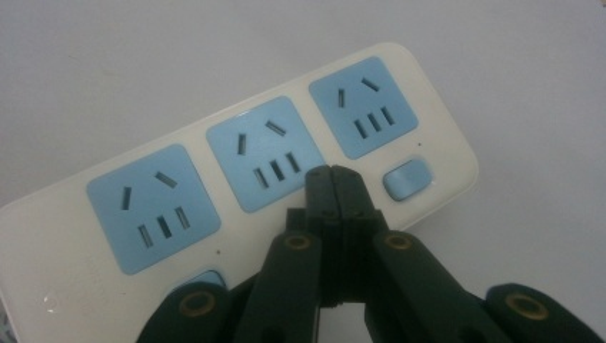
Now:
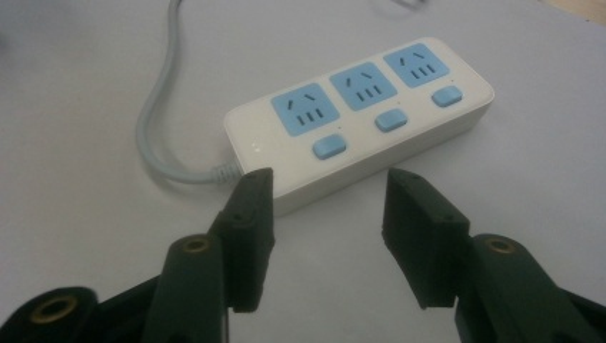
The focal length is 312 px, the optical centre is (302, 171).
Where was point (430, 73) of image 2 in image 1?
[386, 127]
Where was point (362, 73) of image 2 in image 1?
[269, 123]
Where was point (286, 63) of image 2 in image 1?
[149, 57]
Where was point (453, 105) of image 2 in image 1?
[417, 196]
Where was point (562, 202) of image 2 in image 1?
hidden
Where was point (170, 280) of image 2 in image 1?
on the gripper
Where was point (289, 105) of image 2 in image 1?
[125, 198]
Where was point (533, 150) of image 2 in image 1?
[510, 232]
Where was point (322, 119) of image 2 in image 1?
[187, 232]
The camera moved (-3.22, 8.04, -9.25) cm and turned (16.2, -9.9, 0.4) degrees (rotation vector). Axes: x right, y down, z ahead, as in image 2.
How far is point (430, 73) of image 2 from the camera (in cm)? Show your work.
Match in image 1: (386, 127)
Lens distortion: small
Corrected for the turn = (386, 127) rotated by (-16.2, 9.9, -0.4) degrees = (448, 215)
Parallax in y = 215 − 73 = 142 px
Pixels from centre = 215 − 171 = 44 px
Depth = (focal length × move down − pixels from centre × move ahead) ÷ parallax = (312 × 8.04 − 44 × (-9.25)) ÷ 142 = (2508.48 − (-407)) ÷ 142 = 2915.48 ÷ 142 = 20.5 cm
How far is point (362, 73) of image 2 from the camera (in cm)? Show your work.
Match in image 1: (269, 123)
Lens distortion: small
Corrected for the turn = (269, 123) rotated by (-16.2, 9.9, -0.4) degrees = (323, 212)
Parallax in y = 212 − 73 = 139 px
Pixels from centre = 212 − 171 = 41 px
Depth = (focal length × move down − pixels from centre × move ahead) ÷ parallax = (312 × 8.04 − 41 × (-9.25)) ÷ 139 = (2508.48 − (-379.25)) ÷ 139 = 2887.73 ÷ 139 = 20.8 cm
